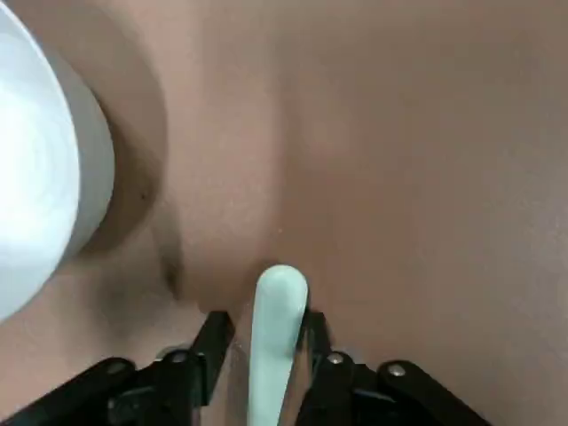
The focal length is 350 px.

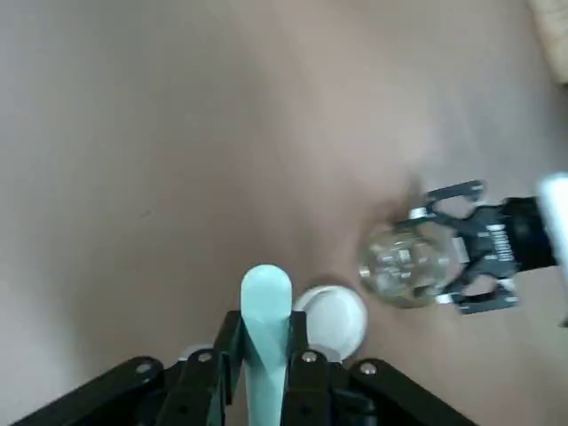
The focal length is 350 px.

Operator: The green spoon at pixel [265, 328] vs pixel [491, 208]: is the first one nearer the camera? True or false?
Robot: True.
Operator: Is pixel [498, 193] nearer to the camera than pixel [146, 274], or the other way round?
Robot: pixel [146, 274]
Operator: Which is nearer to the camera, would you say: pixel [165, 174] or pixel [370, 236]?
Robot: pixel [165, 174]
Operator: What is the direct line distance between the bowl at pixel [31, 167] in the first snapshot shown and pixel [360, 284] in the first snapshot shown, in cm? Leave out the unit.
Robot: 14.8
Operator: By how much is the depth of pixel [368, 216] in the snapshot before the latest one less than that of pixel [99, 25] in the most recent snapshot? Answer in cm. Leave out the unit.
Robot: 16.8
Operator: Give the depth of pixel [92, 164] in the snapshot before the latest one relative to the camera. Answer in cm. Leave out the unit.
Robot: 11.2
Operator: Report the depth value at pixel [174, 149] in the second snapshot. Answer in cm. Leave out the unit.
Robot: 33.8
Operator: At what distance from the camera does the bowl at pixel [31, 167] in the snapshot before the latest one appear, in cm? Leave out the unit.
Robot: 14.3
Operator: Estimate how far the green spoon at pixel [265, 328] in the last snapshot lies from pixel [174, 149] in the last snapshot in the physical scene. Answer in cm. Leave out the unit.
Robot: 24.8
